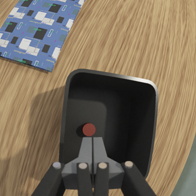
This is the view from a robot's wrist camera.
How far away does the book @ 37,29 sit from the point where this was shot?
Answer: Close to 191 millimeters.
How far from the camera would you say point 74,132 is?
Answer: 198 millimeters, roughly.
Estimate the distance between the camera and point 146,115.
Answer: It's roughly 170 millimeters from the lens.
Checking: how far is point 1,162 from my camera right now?
Answer: About 169 millimeters.
